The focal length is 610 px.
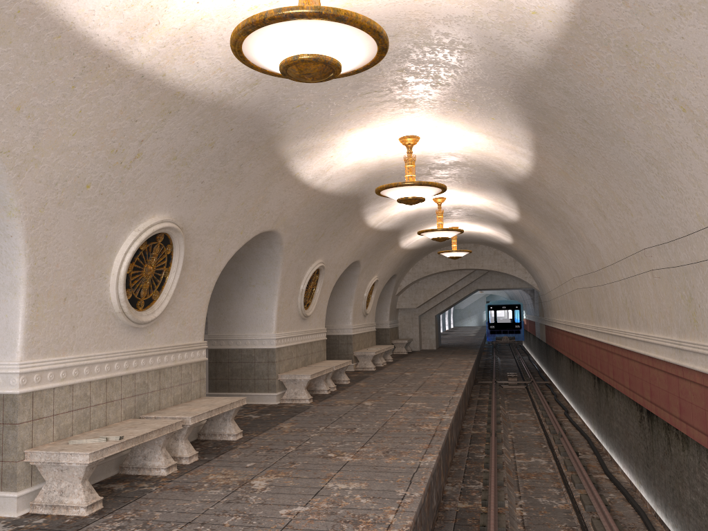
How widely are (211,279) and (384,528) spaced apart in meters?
4.63

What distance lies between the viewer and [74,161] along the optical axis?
4.97 meters

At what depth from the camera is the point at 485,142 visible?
8.37m

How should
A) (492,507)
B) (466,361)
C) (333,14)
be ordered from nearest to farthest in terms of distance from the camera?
(333,14), (492,507), (466,361)

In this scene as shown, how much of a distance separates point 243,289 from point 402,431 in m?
4.24

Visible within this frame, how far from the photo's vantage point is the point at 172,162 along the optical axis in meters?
6.11

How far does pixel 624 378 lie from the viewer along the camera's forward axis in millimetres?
8851

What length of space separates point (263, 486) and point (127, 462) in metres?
1.56

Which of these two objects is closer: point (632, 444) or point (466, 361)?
point (632, 444)

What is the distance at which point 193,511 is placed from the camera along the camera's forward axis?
4.94 meters

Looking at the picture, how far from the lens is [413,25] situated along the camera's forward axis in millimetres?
5176

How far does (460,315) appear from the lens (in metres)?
59.7

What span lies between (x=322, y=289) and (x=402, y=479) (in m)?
7.90

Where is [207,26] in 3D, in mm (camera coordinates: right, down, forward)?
(-1136, -1846, 4739)

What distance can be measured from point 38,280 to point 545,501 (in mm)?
7135

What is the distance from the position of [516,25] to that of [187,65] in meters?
2.65

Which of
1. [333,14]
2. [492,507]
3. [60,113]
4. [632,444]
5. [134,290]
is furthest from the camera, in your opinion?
[632,444]

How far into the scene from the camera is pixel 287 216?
9.54 metres

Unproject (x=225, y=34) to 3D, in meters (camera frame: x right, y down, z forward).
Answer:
(-1.03, -1.86, 4.94)

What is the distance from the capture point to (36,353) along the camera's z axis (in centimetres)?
520

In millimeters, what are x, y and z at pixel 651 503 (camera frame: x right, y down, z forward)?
(3868, 3095, 7968)

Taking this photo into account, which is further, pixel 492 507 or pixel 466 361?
pixel 466 361

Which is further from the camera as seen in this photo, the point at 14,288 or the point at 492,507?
the point at 492,507
